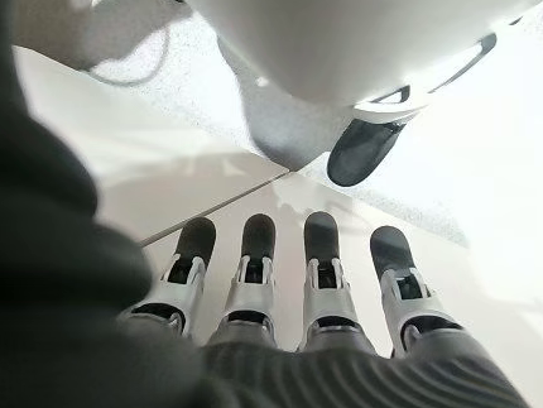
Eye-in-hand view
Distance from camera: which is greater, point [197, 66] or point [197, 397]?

Point [197, 66]

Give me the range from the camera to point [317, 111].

About 22.0 in

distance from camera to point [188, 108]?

About 23.2 in

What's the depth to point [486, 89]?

About 20.7 in

